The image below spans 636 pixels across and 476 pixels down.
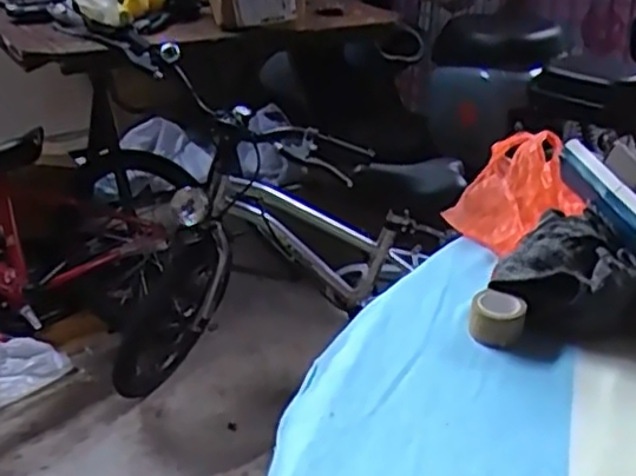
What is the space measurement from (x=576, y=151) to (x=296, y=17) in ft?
4.097

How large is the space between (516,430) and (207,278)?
1.304m

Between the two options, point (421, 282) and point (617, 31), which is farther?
point (617, 31)

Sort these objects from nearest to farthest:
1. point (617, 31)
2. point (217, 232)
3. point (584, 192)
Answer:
point (584, 192) < point (217, 232) < point (617, 31)

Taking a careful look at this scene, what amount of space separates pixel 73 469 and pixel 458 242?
1234 mm

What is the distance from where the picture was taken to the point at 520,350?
0.522 meters

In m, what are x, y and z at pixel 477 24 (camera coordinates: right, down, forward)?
(0.480, -0.645, 2.258)

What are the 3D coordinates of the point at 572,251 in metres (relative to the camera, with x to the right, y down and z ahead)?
(0.188, 0.010, 0.558)

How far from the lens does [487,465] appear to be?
432 millimetres

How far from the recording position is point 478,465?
432 mm

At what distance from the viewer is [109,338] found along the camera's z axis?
6.467 ft

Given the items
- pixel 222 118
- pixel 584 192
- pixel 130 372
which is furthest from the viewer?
pixel 130 372

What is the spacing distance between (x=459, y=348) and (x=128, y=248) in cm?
149.8

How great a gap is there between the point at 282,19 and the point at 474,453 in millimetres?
1393

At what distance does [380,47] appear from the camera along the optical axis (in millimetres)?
2702

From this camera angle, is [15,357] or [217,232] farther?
[15,357]

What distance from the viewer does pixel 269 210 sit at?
5.318 ft

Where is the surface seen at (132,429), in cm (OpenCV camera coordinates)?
(-41.8, 43.2, 172.2)

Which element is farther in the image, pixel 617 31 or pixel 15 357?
pixel 617 31

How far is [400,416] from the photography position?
470 millimetres

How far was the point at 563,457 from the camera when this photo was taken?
0.436 m

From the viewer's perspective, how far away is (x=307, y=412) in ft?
1.586

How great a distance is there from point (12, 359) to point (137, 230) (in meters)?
0.445
